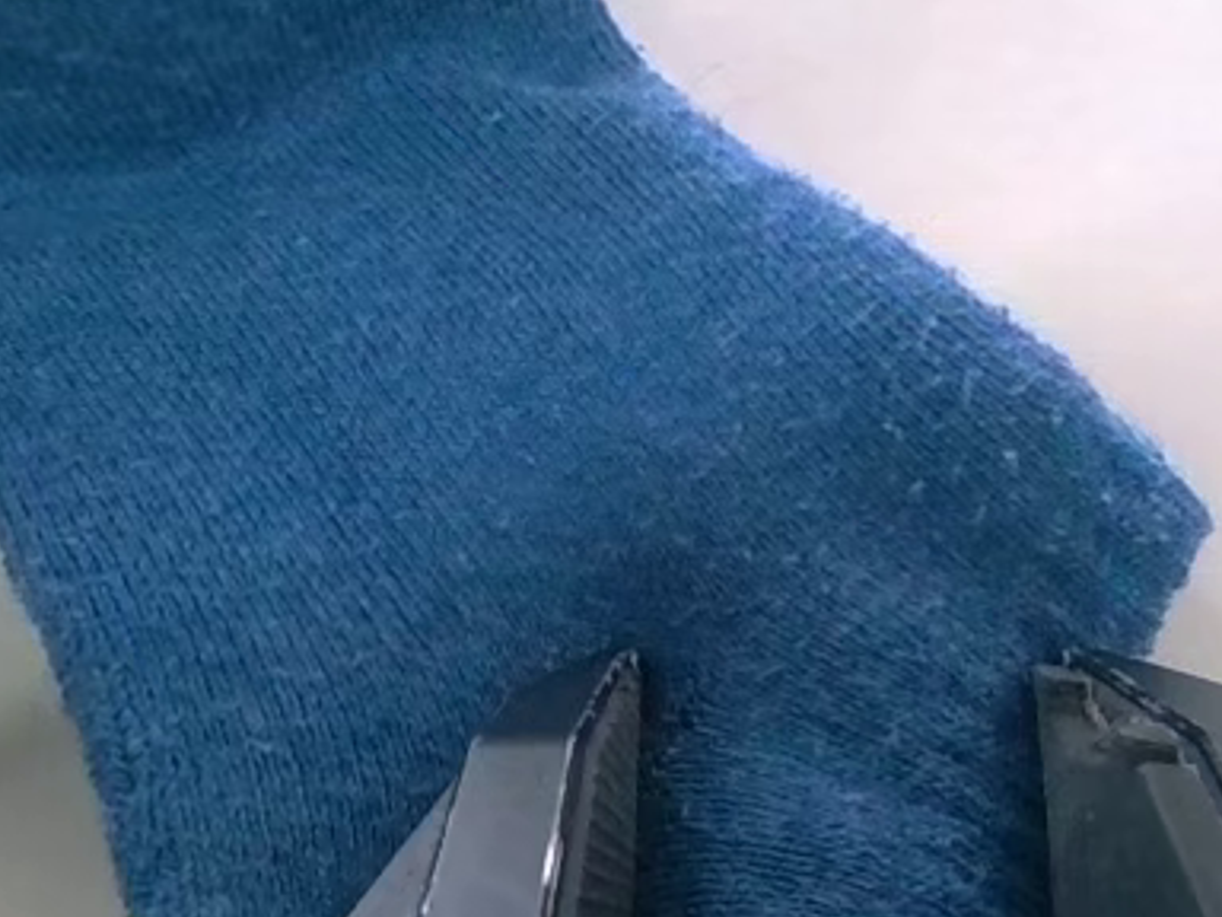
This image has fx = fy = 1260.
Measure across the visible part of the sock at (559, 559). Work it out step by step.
Real span ≈ 7.8 cm
Edge pixels: (96, 785), (1024, 334)
Span in the image = √((1024 − 96)² + (785 − 334)²) = 1032 px
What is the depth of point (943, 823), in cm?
9.3
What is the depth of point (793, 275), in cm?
10.6
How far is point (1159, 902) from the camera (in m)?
0.070
